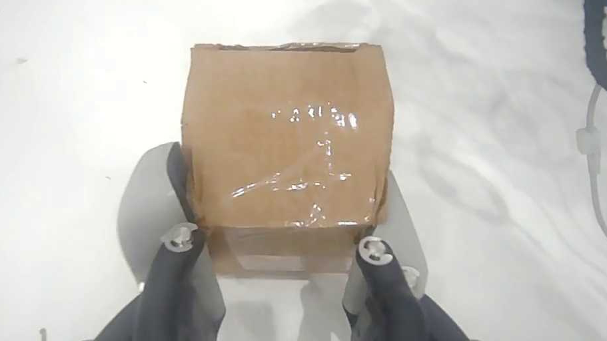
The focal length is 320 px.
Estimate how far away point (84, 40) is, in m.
0.252
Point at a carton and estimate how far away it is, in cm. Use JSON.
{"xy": [287, 124], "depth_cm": 11.2}
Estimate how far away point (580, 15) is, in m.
0.275
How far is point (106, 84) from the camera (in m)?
0.231
